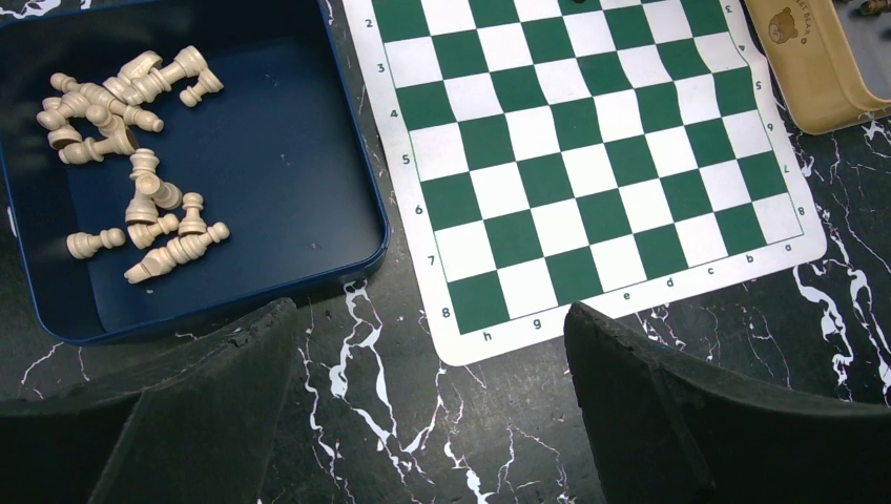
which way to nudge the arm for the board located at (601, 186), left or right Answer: Right
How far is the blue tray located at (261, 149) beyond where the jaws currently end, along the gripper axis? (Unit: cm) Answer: About 17.2 centimetres
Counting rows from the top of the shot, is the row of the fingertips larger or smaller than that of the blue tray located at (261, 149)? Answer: Larger
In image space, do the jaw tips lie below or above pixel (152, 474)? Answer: Above
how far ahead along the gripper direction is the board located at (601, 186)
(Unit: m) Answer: About 0.180 metres
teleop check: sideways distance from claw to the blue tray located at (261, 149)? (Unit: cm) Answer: 11.9 centimetres left
